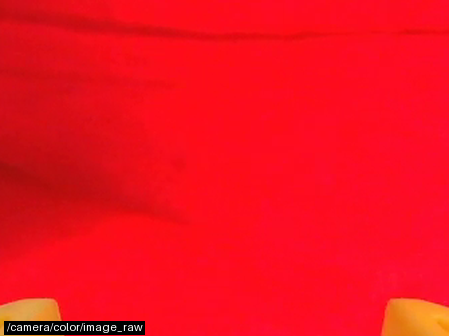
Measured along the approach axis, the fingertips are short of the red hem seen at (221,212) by 7.4 cm.
